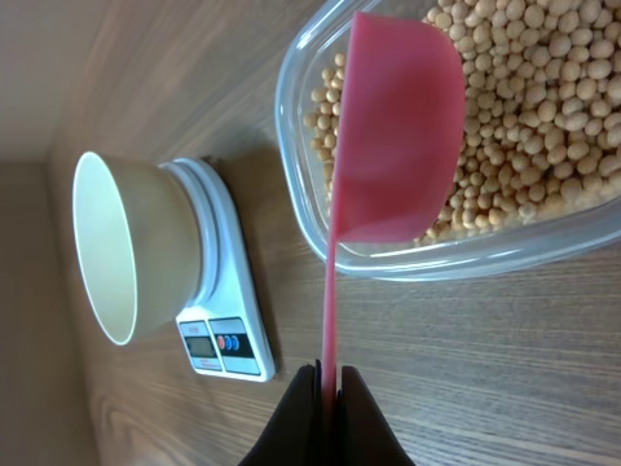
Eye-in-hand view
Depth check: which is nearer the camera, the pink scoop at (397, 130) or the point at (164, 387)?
the pink scoop at (397, 130)
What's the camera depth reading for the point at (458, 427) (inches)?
around 9.3in
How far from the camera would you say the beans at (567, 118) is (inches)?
around 5.4in
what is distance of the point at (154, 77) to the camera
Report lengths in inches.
around 19.2in
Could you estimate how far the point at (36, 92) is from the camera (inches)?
around 29.2in
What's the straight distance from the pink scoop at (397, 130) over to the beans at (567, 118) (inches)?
around 2.8in
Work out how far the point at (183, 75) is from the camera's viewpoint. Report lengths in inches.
around 17.1in
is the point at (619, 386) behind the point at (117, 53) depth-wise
no
